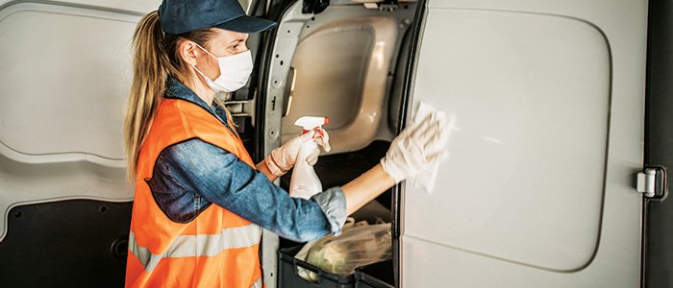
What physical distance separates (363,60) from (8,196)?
185 cm

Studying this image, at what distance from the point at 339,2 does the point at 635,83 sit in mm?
1652

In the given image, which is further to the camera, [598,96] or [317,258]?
[317,258]

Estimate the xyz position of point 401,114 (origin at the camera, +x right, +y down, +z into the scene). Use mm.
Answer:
(216, -98, 1795)

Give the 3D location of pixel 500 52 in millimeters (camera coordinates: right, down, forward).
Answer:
(484, -271, 1591)

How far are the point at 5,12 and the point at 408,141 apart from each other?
1.83 m

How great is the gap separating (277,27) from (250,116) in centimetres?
49

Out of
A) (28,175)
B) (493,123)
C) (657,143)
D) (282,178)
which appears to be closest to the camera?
(657,143)

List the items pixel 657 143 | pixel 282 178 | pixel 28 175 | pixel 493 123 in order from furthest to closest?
pixel 282 178 → pixel 28 175 → pixel 493 123 → pixel 657 143

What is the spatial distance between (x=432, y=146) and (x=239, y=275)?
77 centimetres

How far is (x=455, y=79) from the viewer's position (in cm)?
168

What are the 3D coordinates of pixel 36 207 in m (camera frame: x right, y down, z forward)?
(-1.36, 0.29, 2.44)

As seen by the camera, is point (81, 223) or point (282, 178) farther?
point (282, 178)

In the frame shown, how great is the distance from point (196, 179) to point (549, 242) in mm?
1014

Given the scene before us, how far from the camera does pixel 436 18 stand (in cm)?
177

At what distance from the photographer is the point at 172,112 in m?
1.67

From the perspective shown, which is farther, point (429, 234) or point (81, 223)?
point (81, 223)

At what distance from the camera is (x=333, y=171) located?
3.16 metres

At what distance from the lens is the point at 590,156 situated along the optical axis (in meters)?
1.42

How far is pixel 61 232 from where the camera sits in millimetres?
2504

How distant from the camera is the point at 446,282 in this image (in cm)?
172

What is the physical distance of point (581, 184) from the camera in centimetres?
143

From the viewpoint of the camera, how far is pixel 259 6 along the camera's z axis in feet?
9.22
